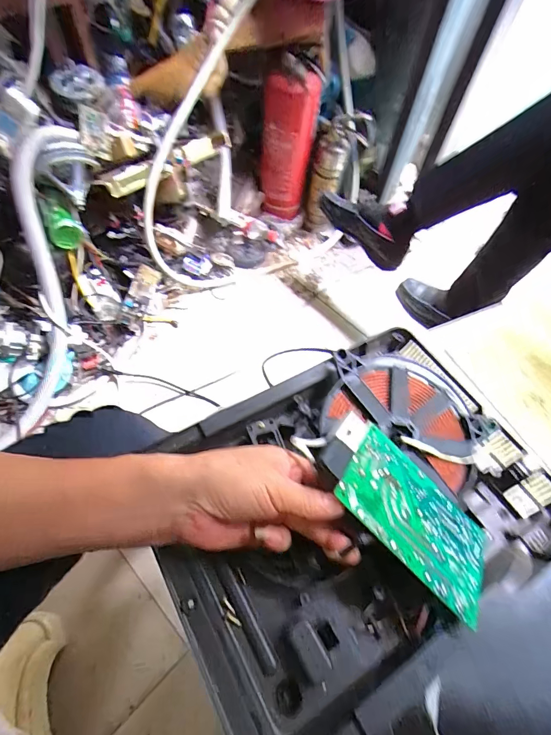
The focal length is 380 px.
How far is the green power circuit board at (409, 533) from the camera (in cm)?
32.9
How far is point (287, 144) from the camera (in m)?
1.02
